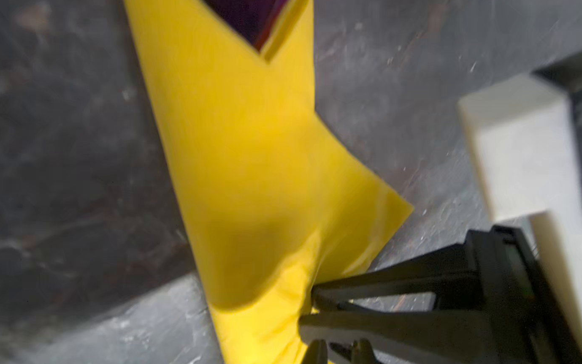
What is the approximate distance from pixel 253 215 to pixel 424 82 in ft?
0.375

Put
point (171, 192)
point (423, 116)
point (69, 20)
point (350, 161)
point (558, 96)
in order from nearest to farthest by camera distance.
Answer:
point (558, 96) < point (69, 20) < point (171, 192) < point (350, 161) < point (423, 116)

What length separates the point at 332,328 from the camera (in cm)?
11.6

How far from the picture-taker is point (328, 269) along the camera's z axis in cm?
14.3

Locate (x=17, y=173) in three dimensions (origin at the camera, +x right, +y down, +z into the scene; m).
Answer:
(-0.063, -0.002, 0.078)

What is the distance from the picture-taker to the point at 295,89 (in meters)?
0.100

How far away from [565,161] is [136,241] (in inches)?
4.65

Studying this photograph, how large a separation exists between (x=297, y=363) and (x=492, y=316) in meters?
0.094

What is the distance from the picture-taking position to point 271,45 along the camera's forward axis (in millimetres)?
93

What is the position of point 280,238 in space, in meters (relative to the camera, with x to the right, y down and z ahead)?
(-0.004, 0.021, 0.116)

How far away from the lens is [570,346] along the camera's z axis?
7.5 centimetres

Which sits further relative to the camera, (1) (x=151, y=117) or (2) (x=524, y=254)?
(2) (x=524, y=254)

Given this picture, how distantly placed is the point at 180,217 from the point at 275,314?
57 mm

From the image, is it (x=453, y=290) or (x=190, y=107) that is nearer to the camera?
(x=190, y=107)

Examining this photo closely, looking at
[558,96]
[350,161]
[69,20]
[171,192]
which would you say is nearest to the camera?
[558,96]

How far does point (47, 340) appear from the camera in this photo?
0.298 feet

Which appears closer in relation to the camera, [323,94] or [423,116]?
[323,94]

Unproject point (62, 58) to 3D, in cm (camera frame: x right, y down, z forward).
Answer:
(-5.2, -2.6, 7.7)

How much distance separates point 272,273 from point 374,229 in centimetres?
6.4

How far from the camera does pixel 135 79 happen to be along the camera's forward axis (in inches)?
3.32

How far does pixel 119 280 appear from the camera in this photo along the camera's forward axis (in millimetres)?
96

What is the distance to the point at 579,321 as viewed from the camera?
6.6 centimetres

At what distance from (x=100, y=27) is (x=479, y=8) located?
18.6 cm
